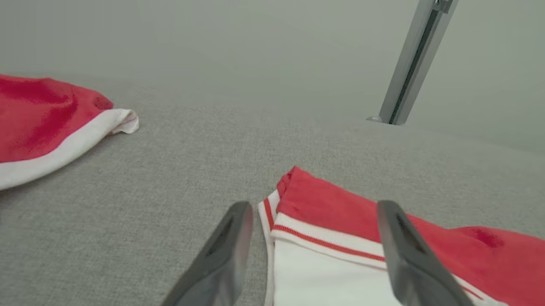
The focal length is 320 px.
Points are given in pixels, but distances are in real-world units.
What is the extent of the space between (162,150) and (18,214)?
0.330 ft

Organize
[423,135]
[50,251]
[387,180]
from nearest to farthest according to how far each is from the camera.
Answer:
1. [50,251]
2. [387,180]
3. [423,135]

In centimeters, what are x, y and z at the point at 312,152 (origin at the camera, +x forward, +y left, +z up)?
(29.7, -3.7, 0.0)

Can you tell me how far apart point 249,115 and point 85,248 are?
20.9cm

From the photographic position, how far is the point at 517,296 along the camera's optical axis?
0.514ft

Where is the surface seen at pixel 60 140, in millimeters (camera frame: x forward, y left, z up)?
(253, 151, 8)

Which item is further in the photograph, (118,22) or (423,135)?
(118,22)

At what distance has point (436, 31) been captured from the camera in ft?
1.963

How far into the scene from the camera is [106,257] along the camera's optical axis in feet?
0.593

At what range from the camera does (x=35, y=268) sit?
17.2 centimetres

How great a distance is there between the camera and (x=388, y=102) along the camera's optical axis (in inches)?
27.53

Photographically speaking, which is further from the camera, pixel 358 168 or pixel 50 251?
pixel 358 168

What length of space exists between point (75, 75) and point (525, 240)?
0.467m

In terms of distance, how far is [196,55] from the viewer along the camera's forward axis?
2.291ft

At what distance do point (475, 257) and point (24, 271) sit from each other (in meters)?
0.250

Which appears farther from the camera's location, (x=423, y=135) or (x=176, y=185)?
(x=423, y=135)

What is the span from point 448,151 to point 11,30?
840 millimetres

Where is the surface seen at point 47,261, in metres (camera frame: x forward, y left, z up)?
(0.175, 0.116, -0.057)

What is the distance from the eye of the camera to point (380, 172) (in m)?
0.280

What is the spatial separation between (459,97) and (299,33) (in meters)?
0.363

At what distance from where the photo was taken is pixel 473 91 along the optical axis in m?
0.639

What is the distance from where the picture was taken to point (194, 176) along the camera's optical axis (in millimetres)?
246

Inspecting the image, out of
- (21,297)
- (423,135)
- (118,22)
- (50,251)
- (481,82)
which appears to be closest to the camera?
(21,297)
